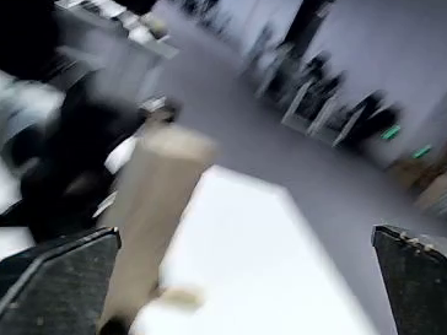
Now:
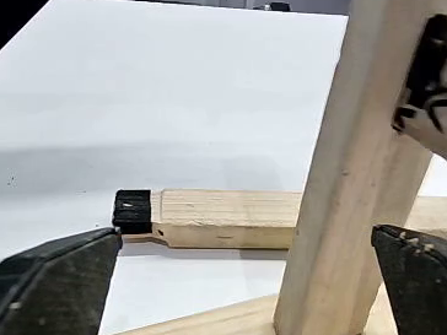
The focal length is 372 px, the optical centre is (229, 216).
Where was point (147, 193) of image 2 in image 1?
hidden
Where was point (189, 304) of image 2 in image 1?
out of view
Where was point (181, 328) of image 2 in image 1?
out of view
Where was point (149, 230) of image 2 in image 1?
out of view
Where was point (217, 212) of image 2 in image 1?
out of view
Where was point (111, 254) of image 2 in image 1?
on the gripper
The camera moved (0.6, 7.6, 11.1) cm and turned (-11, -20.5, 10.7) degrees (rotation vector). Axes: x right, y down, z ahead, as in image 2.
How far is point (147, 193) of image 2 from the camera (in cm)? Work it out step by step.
Same point in image 1: hidden, so can't triangulate
Estimated depth ~ 23.3 cm
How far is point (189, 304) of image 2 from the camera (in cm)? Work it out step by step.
Same point in image 1: out of view, so can't triangulate
Estimated depth ~ 19.1 cm
